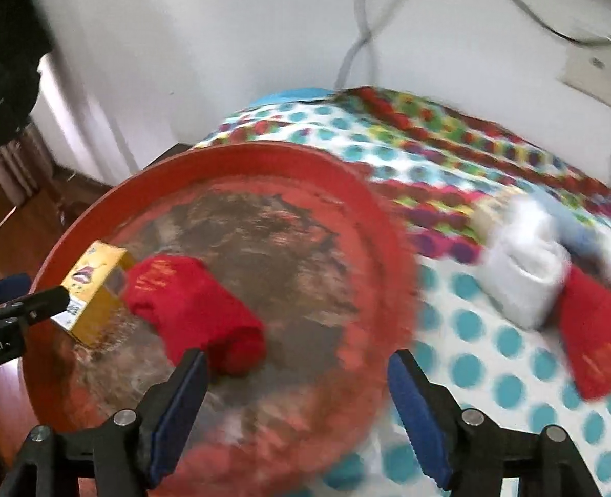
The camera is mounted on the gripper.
Judging by depth only, is the red tray near (x=365, y=211) nearer to the viewer than point (x=436, y=81)? (Y/N)
Y
What is the direct line distance between point (x=55, y=199) and the polka-dot cloth near (x=478, y=375)?
59.7 in
what is distance of point (x=549, y=161) to the camera
11.7 in
